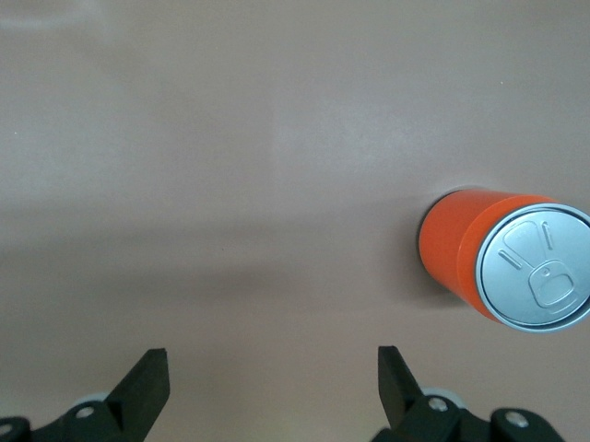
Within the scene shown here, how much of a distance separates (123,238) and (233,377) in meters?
0.333

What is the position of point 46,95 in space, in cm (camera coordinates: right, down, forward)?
(-43.4, -22.1, 61.2)

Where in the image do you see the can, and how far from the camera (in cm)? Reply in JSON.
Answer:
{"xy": [502, 267], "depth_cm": 43.7}

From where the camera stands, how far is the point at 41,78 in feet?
1.995

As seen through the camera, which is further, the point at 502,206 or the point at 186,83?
the point at 186,83

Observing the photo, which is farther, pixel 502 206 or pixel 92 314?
pixel 92 314

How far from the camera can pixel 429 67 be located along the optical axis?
1.935 feet

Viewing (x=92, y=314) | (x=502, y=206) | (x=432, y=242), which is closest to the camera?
(x=502, y=206)

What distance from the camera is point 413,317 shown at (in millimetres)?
656

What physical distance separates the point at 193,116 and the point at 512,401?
79.4 centimetres

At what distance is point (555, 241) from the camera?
0.431 metres

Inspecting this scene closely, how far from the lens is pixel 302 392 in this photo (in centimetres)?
68.5

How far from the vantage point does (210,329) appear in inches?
26.38

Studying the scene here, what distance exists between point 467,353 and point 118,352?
2.182 ft

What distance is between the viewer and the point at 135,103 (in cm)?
61.1

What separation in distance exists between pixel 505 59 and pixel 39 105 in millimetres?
797

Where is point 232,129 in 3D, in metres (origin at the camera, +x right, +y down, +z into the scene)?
(-0.111, -0.160, 0.613)

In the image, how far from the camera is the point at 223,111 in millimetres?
609
